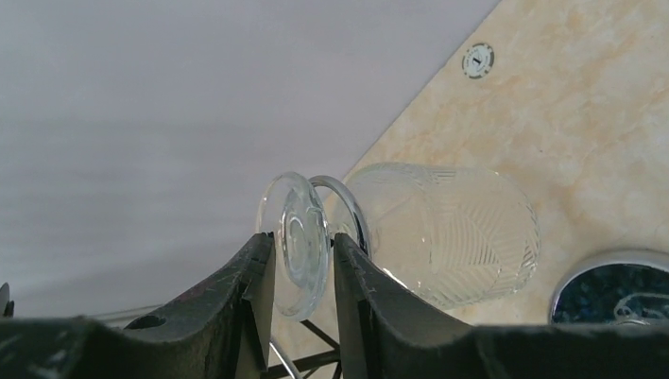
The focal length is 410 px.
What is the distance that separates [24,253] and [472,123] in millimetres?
624

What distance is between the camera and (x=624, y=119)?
0.366 meters

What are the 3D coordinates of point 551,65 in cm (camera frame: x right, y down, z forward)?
(21.5, -12.3, 41.4)

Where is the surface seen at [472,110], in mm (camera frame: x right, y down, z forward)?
(161, -93, 486)

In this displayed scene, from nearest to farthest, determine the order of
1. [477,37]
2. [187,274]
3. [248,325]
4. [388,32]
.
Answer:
1. [248,325]
2. [388,32]
3. [477,37]
4. [187,274]

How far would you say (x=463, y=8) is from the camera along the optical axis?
452 mm

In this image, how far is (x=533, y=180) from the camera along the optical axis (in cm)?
42.8

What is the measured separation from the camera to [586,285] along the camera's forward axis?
374mm

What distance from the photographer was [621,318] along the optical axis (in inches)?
13.73

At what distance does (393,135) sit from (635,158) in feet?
0.956

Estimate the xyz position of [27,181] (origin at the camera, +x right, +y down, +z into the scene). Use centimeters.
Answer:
(-34.8, -0.8, 44.1)

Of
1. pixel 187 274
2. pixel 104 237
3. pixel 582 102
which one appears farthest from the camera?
pixel 187 274

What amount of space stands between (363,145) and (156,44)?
0.337m

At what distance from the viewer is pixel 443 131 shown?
518 millimetres

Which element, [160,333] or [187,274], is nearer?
[160,333]

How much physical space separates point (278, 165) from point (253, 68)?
0.192 meters

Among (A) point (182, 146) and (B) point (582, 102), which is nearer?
(B) point (582, 102)

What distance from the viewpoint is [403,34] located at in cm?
45.7

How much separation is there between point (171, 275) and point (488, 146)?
61.5 centimetres

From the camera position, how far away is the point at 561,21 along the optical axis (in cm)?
40.7

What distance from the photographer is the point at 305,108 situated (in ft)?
1.661

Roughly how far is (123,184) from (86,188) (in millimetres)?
42

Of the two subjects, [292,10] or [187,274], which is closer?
[292,10]
